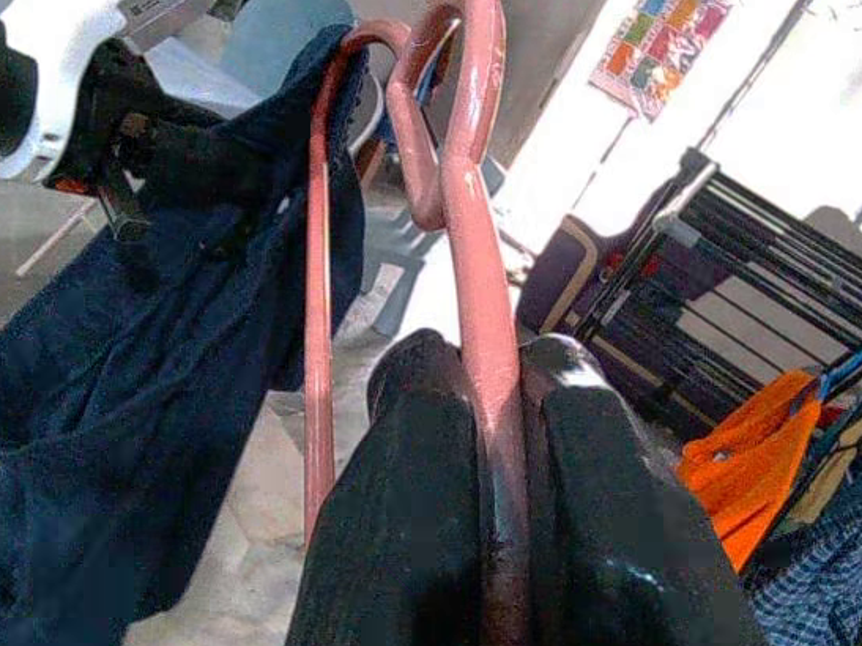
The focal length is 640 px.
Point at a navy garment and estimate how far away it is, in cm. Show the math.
Location: (112, 399)
Edges: (33, 300), (252, 421)
Size in pixels = √((252 - 33)² + (421 - 300)²) = 250 px
Physical size ≈ 12.3 cm
Distance from the camera = focal length · physical size / size in pixels = 640 · 12.3 / 250 = 31.5 cm
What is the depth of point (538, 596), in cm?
6.6
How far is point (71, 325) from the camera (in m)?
0.308
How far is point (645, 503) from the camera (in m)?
0.061
